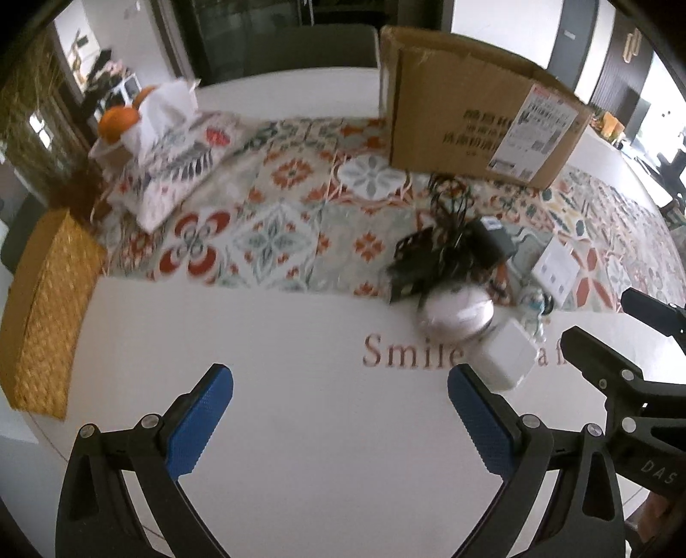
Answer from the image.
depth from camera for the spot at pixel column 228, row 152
296 mm.
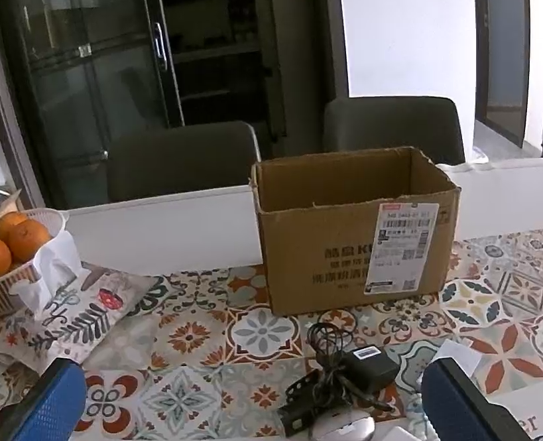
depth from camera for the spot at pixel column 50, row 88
1617 mm.
